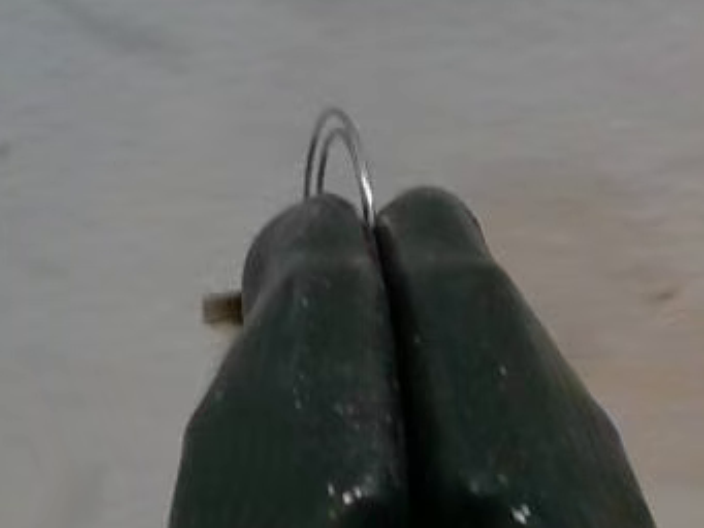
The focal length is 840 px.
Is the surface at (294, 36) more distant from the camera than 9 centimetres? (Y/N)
Y
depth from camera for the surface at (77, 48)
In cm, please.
16.7 centimetres
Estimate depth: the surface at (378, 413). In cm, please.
6.3 centimetres
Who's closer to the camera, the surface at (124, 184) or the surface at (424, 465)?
the surface at (424, 465)
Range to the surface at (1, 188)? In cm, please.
18.8 centimetres
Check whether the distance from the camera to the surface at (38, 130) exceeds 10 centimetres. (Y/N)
Y
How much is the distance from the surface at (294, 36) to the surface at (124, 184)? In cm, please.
5.3 centimetres
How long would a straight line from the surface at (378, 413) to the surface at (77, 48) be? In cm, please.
13.2 centimetres
